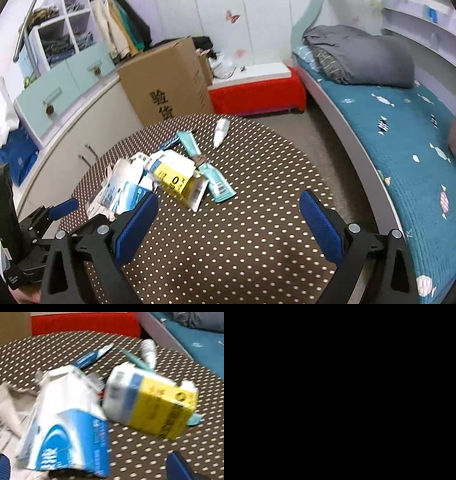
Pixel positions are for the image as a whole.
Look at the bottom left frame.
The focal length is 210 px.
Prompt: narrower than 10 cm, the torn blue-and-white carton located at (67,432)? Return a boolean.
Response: True

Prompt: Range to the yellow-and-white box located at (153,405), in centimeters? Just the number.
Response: 20.5

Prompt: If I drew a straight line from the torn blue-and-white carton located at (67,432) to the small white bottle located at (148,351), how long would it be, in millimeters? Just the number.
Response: 208

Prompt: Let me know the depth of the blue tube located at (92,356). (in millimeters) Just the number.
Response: 315

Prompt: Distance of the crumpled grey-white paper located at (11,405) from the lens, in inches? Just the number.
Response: 8.3

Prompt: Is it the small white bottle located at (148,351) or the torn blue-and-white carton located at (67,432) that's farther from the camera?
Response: small white bottle

